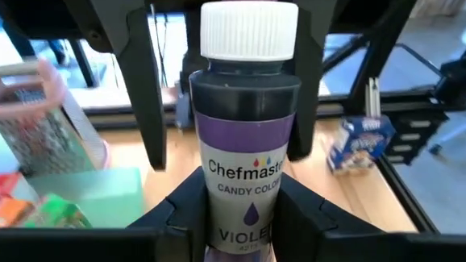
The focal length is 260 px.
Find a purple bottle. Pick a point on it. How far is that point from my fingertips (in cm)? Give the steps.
Where the fingertips would meet: pixel (235, 178), depth: about 11.0 cm
Purple bottle: pixel (243, 92), depth: about 6.5 cm
Forward = object depth - fingertip depth = 6.5 - 11.0 = -4.5 cm
Right of the fingertips: about -0.2 cm
Down from the fingertips: about -2.9 cm
Total distance = sqrt(forward^2 + right^2 + down^2) = sqrt((-4.5)^2 + (-0.2)^2 + (-2.9)^2) = 5.4 cm
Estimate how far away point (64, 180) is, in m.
0.460
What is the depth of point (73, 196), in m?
0.486
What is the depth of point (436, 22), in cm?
308.7
